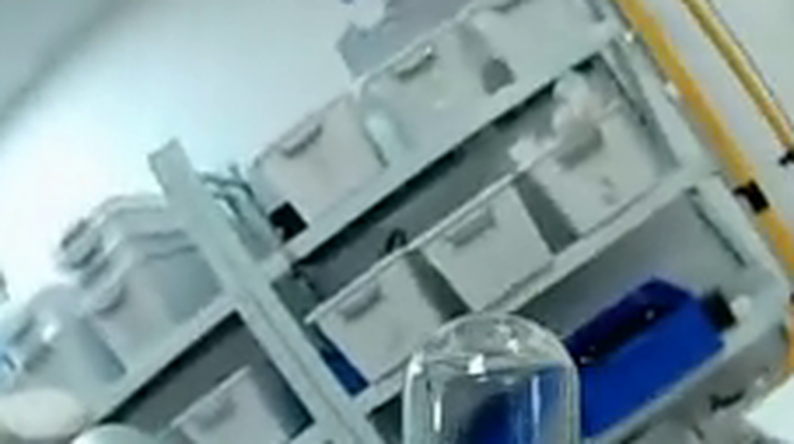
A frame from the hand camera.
Q: How wide does the white box at [487, 249] measure? (in meters)
A: roughly 0.25m
